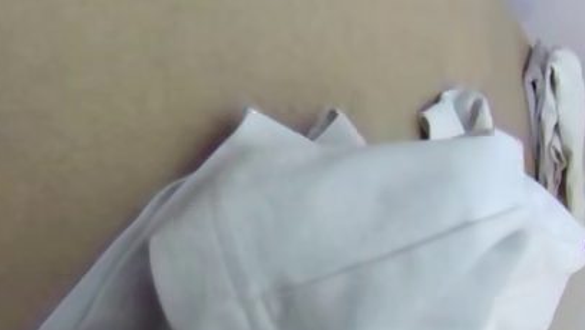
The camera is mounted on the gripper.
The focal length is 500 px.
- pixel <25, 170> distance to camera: 13 centimeters.
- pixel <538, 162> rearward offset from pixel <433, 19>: 34 centimeters.
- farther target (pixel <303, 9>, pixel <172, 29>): Pixel <303, 9>.
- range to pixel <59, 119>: 14 centimeters.
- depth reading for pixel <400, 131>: 32 centimeters.
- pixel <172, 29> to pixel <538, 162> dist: 71 centimeters.
